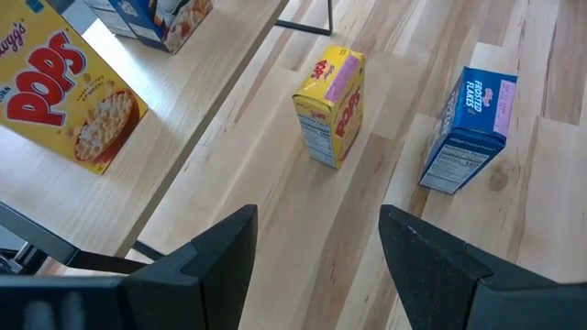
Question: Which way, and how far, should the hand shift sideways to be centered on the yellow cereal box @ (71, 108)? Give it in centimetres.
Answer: Left: 16.4 cm.

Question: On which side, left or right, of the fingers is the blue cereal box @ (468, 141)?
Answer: Right.

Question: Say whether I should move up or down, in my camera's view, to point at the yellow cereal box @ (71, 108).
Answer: Up.

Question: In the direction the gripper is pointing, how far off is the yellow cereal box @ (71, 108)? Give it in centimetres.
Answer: Around 10.6 cm.

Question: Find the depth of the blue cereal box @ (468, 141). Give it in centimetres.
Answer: Around 24.0 cm.

